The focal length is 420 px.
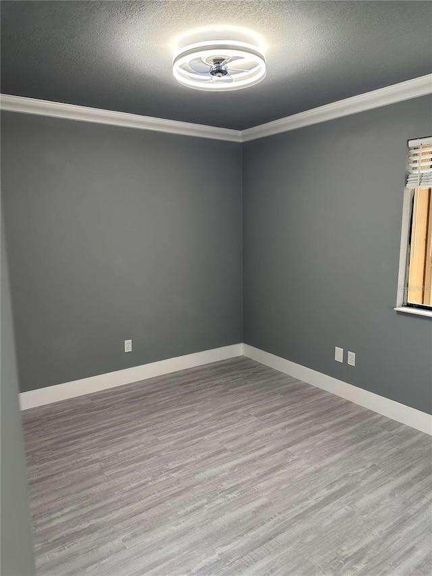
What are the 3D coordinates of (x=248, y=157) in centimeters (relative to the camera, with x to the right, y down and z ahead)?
(33, -135, 430)

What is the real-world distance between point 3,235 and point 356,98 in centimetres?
302

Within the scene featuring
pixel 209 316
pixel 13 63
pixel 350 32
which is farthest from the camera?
pixel 209 316

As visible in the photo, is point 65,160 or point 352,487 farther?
point 65,160

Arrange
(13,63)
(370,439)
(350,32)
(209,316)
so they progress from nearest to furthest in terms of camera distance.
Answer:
(350,32) < (13,63) < (370,439) < (209,316)

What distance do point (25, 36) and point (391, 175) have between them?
7.97ft

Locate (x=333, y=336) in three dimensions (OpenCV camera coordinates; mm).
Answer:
(1008, 418, 3574)

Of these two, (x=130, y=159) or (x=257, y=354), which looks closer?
(x=130, y=159)

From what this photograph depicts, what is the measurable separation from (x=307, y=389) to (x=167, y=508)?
1.88 metres

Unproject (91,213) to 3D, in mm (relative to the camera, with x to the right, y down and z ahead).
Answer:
(-1066, -636, 3553)

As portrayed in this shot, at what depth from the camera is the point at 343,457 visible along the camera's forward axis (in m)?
2.66

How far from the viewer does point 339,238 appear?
11.2 feet

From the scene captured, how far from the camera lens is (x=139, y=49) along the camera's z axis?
7.06ft

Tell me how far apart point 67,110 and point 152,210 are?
1069mm

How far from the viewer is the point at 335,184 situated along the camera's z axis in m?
3.41

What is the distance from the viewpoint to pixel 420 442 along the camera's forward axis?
9.23 feet

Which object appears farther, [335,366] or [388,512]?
[335,366]

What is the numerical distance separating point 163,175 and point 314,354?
7.11ft

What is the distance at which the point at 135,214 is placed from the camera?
3773mm

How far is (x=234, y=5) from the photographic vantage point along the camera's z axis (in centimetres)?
173

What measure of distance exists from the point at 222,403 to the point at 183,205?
6.22 feet

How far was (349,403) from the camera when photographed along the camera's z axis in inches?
135

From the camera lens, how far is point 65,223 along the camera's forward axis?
3.44 metres
